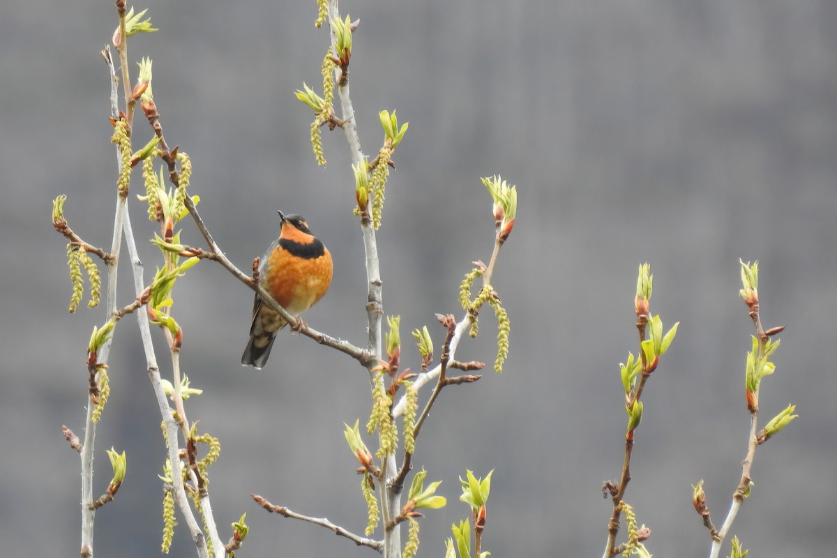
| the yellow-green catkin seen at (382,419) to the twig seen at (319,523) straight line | 0.35 m |
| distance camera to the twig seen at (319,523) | 1.70 m |
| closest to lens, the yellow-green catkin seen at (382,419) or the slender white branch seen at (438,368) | The yellow-green catkin |
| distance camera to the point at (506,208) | 1.75 m |
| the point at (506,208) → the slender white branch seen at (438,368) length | 0.26 m |
